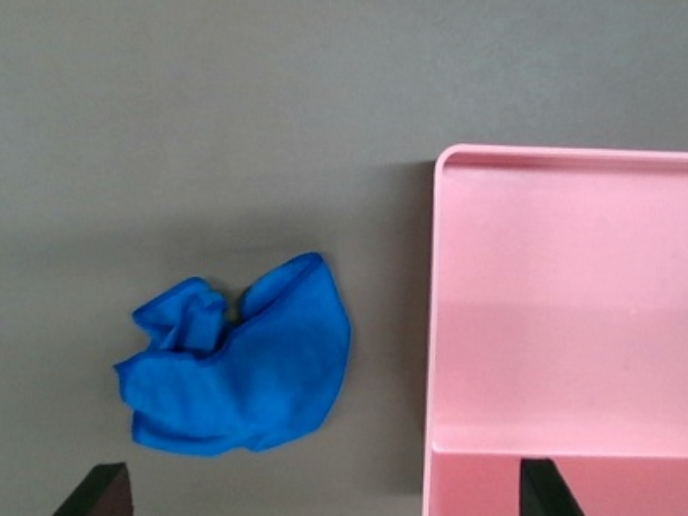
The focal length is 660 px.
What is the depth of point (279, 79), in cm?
46.4
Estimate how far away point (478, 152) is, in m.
0.392
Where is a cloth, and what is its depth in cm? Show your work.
Pixel: (215, 387)
Endpoints: (121, 387), (351, 337)
Apparent span = √((351 - 121)² + (387 - 337)²) = 235 px
Physical span ≈ 17.0 cm
Depth = focal length · physical span / apparent span = 660 · 17.0 / 235 = 47.7 cm
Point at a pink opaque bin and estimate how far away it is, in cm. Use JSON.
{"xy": [682, 327], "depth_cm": 48.3}
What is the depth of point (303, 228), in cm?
48.0
